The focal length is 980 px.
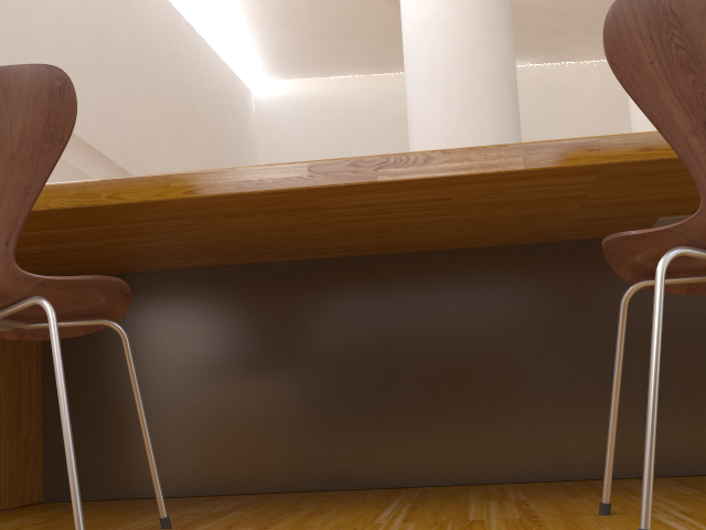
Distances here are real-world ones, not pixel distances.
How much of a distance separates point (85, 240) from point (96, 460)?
66 cm

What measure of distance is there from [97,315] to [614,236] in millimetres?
855

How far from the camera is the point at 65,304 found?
4.83 ft

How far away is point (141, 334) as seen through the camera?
7.94 feet

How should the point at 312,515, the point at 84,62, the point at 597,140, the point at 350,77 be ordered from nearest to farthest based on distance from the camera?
the point at 597,140
the point at 312,515
the point at 84,62
the point at 350,77

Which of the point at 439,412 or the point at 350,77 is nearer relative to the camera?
the point at 439,412

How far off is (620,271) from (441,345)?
0.85 m

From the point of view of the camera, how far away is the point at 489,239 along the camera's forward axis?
2253 mm

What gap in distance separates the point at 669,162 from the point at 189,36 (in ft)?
16.9

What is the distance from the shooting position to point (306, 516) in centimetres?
173

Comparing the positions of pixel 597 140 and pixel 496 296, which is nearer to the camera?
pixel 597 140

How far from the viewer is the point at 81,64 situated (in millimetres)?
4427

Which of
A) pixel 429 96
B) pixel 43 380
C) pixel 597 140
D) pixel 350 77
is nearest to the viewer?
pixel 597 140

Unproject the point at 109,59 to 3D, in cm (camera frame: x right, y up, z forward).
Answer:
(-120, 101, 481)

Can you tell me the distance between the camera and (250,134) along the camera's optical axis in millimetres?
8096

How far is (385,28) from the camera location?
23.9 ft

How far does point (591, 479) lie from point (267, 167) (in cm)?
112

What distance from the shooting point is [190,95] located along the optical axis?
6.27 meters

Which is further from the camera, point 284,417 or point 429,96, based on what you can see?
point 429,96

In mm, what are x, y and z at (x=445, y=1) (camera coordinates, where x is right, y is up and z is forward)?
(341, 975, 3652)

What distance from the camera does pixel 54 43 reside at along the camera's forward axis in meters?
4.14

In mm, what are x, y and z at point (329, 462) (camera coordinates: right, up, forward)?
(-57, -468, 2317)

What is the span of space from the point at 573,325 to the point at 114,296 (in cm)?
117
